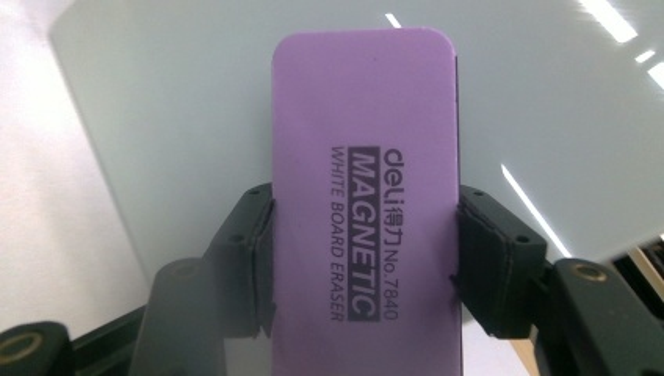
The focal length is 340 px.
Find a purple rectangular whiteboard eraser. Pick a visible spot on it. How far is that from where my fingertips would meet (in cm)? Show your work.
Where the fingertips would meet: at (358, 213), depth ≈ 11.2 cm
Purple rectangular whiteboard eraser: at (367, 317), depth ≈ 7.7 cm
Forward = object depth - fingertip depth = 7.7 - 11.2 = -3.5 cm
Right of the fingertips ≈ -0.1 cm
Down from the fingertips ≈ 2.1 cm
Distance = √(forward² + right² + down²) = √((-3.5)² + (-0.1)² + 2.1²) = 4.1 cm
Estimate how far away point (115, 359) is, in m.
0.061
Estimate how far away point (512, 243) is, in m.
0.064
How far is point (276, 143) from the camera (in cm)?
8.1
